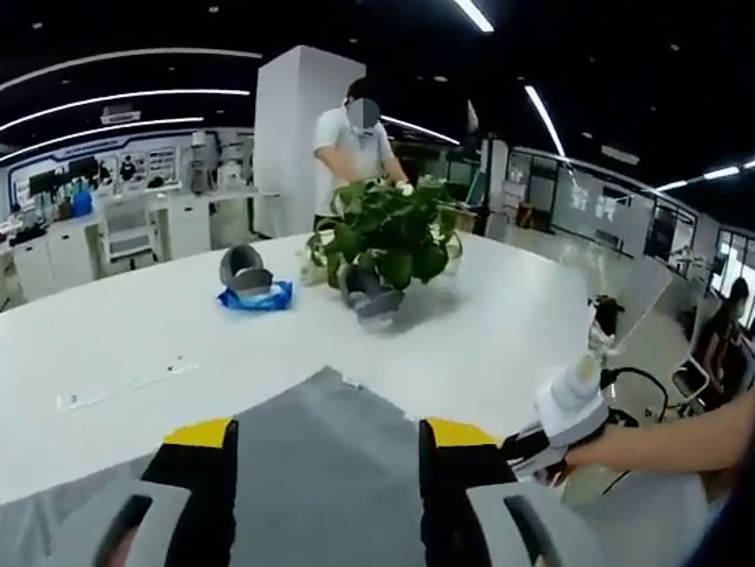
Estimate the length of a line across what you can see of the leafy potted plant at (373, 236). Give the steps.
Physical span ≈ 37.6 cm
Opposite edges: (308, 240), (454, 233)
Apparent span = sqrt((454 - 308)^2 + (240 - 233)^2) = 146 px
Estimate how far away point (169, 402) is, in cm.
36.1
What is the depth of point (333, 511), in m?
0.245
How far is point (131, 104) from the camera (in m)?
3.709
